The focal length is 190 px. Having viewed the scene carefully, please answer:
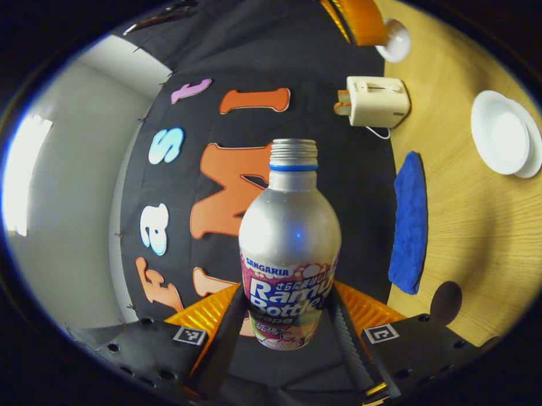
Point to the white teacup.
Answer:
(503, 138)

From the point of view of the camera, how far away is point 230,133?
0.575 m

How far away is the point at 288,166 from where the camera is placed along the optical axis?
0.086m

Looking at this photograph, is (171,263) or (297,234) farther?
(171,263)

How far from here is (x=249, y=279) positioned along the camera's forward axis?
98 mm

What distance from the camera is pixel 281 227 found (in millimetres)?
84

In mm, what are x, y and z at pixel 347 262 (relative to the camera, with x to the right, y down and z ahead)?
(210, 189, 463)

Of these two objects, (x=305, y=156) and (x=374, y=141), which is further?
(x=374, y=141)

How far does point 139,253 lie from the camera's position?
59.5 cm

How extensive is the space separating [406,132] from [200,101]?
2.291 feet

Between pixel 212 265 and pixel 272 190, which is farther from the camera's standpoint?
pixel 212 265

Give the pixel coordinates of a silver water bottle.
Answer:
(289, 225)

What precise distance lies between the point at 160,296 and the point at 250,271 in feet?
2.288

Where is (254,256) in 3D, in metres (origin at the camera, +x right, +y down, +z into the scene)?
(-0.008, 0.030, 0.089)

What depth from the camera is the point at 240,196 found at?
22.39 inches

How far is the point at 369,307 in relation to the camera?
84 mm

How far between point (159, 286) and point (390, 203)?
2.816 ft

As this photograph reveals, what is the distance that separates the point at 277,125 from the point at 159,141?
0.514 metres

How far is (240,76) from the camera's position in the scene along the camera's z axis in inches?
19.42
